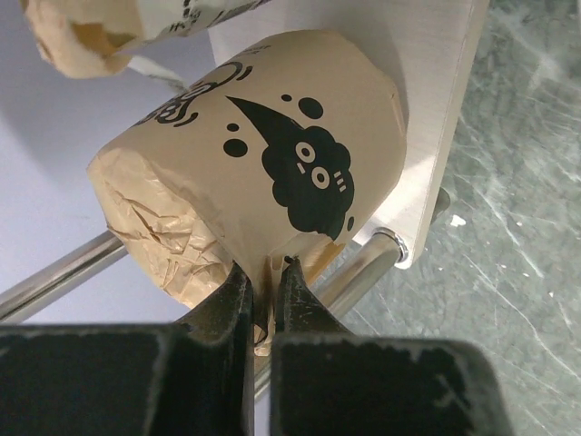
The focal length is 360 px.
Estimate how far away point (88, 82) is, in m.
0.32
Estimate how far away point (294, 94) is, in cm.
13.9
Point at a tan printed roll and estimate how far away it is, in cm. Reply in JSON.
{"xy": [272, 173], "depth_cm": 12.2}
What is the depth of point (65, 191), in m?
0.35
